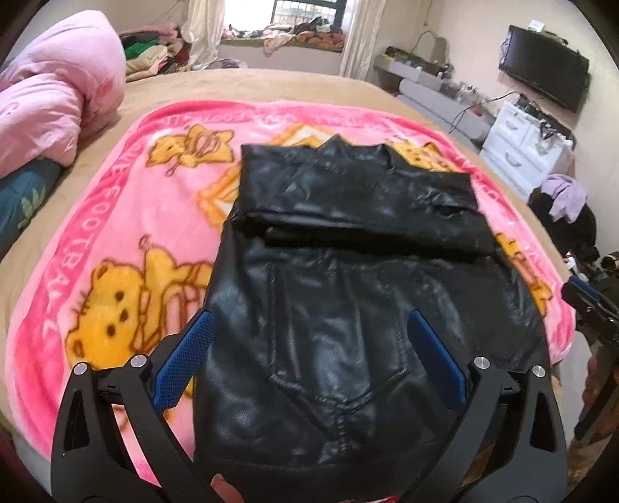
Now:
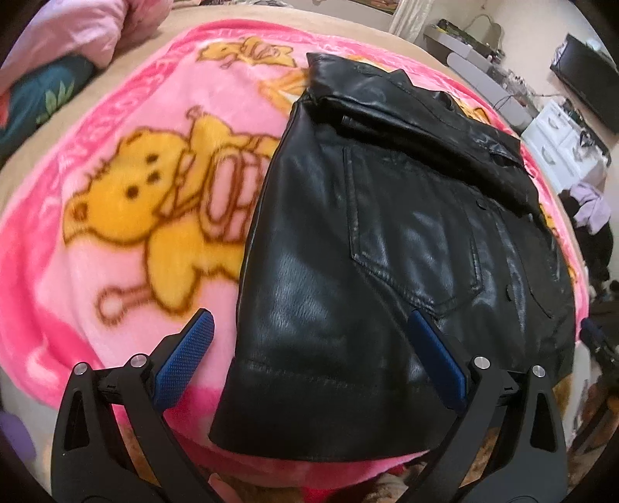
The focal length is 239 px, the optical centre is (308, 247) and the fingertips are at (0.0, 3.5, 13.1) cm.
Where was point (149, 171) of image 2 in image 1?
[120, 309]
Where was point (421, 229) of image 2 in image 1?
[337, 334]
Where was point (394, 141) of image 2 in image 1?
[320, 238]
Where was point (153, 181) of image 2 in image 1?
[124, 319]
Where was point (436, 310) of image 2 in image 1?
[348, 407]
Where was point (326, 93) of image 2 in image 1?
[250, 207]
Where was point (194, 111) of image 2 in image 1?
[144, 241]
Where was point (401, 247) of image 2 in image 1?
[316, 358]
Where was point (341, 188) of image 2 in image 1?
[264, 310]
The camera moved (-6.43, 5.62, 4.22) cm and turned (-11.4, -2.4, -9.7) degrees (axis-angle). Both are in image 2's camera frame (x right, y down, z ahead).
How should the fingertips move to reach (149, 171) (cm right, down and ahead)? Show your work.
In image 1: (120, 309)
Lens distortion: too large to triangulate
Depth ~ 15.8 cm
Right of the camera ~ -13.1 cm
Down from the camera ~ -6.2 cm
Offset = (right, down, depth) - fingertips = (-13.1, -6.2, 15.8) - (0.0, 3.5, 13.1) = (-13.1, -9.7, 2.7) cm
Is that point where the fingertips would close? no
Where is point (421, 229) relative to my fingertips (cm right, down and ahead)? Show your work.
In image 1: (337, 334)
Lens distortion: too large to triangulate
Depth ~ 17.2 cm
Right of the camera ~ 8.8 cm
Down from the camera ~ -1.4 cm
Offset = (right, down, depth) - fingertips = (8.8, -1.4, 17.2) - (0.0, 3.5, 13.1) = (8.8, -4.9, 4.1) cm
Is that point where the fingertips would close? no
